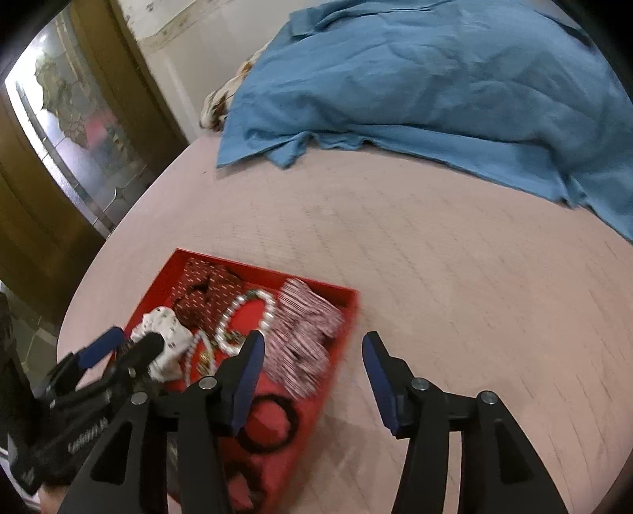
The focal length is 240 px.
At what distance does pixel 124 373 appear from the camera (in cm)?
10.2

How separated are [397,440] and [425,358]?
0.236 ft

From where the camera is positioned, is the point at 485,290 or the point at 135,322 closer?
the point at 485,290

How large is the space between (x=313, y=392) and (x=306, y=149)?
1.339 ft

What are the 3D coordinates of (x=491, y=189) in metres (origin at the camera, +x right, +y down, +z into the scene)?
(0.258, -0.120, 0.265)

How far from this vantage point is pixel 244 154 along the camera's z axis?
16.64 inches

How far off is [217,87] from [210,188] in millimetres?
699

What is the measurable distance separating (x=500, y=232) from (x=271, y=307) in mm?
276

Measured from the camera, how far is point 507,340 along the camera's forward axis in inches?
6.40

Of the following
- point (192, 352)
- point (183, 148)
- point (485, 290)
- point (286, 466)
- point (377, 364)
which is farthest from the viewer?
point (183, 148)

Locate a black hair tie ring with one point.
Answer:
[269, 425]

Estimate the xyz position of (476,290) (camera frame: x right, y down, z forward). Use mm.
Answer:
(160, 17, 198)

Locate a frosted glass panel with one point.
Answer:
(75, 119)

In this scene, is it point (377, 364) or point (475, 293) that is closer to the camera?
point (377, 364)

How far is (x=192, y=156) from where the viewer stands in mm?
554

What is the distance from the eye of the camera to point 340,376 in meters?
0.19

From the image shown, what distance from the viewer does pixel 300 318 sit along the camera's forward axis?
0.19 meters

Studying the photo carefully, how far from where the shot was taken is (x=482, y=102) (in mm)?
234

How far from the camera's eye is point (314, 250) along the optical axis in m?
0.27
